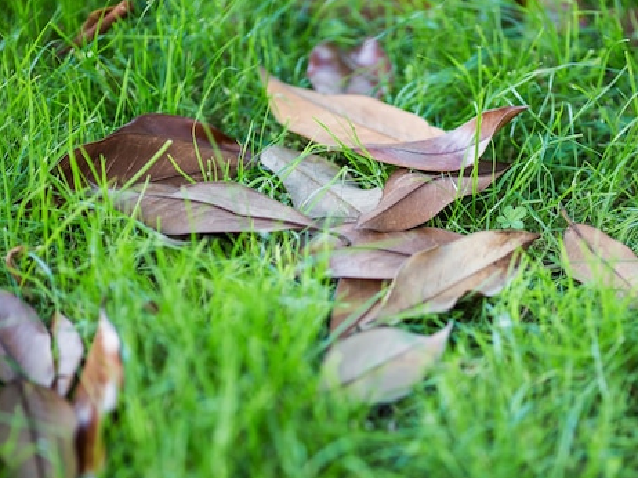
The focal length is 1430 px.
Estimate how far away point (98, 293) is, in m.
0.85
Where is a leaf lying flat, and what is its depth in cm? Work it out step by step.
Location: (147, 158)
Edge pixels: (58, 162), (239, 145)
Apparent span = √((239 − 58)² + (162 − 145)²) = 182 px
Physical span ≈ 12.0 cm
Depth = focal length × physical span ÷ apparent span = 1430 × 12.0 ÷ 182 = 94.3 cm
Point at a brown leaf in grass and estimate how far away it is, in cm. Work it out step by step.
Location: (209, 209)
Edge pixels: (113, 202), (311, 220)
Apparent span = √((311 − 113)² + (220 − 202)²) = 199 px
Physical span ≈ 12.6 cm
Depth = focal length × physical span ÷ apparent span = 1430 × 12.6 ÷ 199 = 90.5 cm
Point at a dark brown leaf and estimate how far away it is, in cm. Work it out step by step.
Location: (423, 196)
Edge pixels: (358, 220), (507, 166)
Apparent span = √((507 − 358)² + (220 − 166)²) = 158 px
Physical span ≈ 10.3 cm
Depth = focal length × physical span ÷ apparent span = 1430 × 10.3 ÷ 158 = 93.2 cm
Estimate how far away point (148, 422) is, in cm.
76.9
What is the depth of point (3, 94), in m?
0.99
